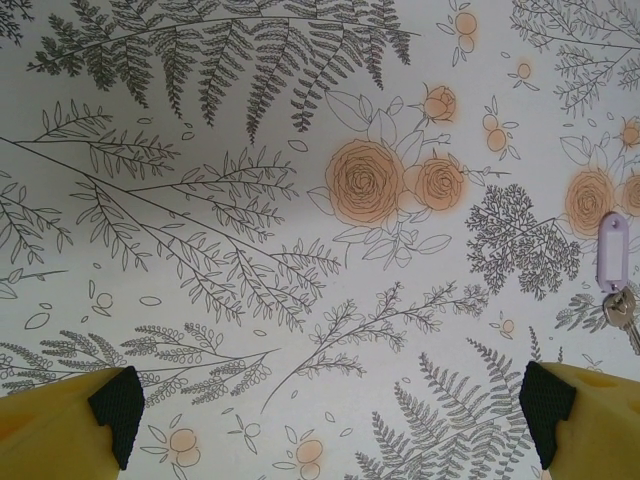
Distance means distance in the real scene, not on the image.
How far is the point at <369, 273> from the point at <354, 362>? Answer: 0.04 m
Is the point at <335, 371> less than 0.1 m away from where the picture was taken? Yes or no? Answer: no
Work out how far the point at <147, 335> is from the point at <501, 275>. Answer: 0.18 m
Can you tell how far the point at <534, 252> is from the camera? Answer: 0.22 m
